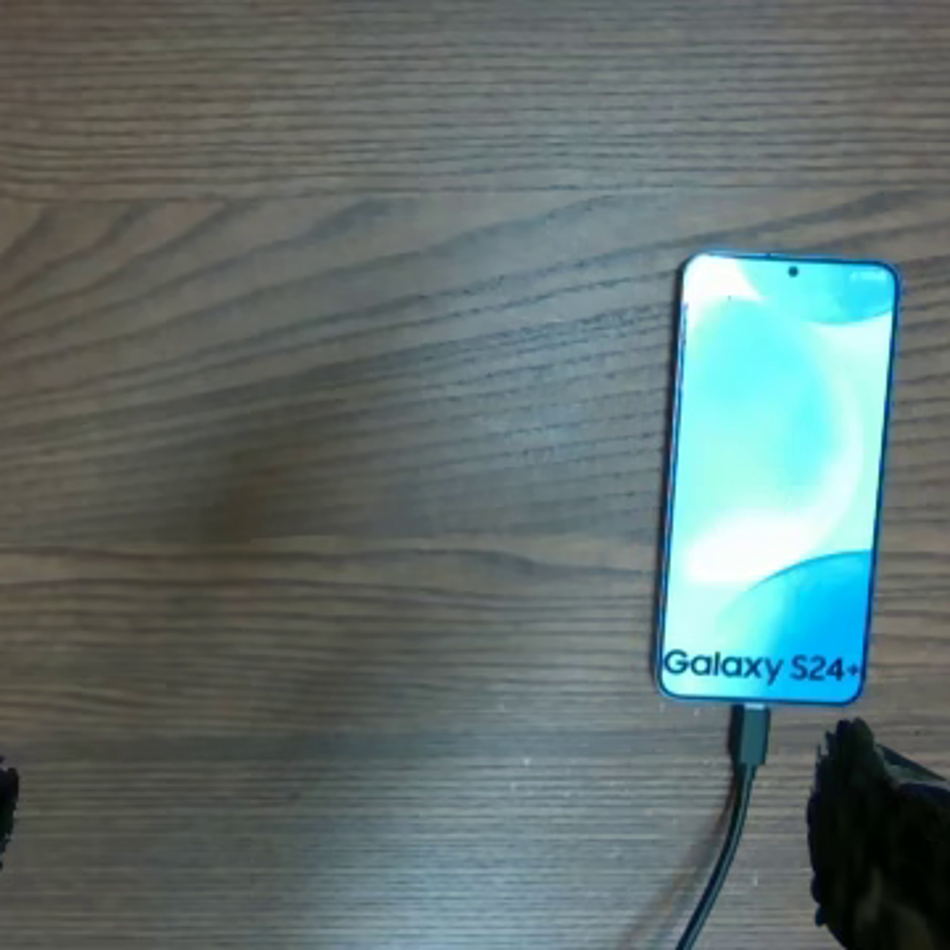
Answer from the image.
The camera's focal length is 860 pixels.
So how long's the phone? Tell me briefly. Estimated 15.7 cm.
